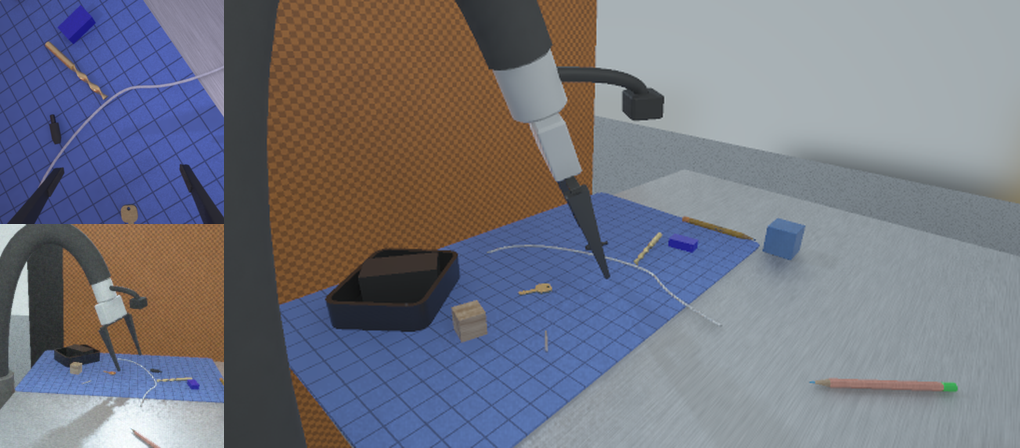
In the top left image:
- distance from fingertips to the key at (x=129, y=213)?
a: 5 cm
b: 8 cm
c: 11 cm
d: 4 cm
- b
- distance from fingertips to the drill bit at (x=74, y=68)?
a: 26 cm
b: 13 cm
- b
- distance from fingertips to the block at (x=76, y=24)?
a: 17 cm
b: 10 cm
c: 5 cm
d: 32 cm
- a
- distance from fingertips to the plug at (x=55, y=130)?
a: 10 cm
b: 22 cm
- a
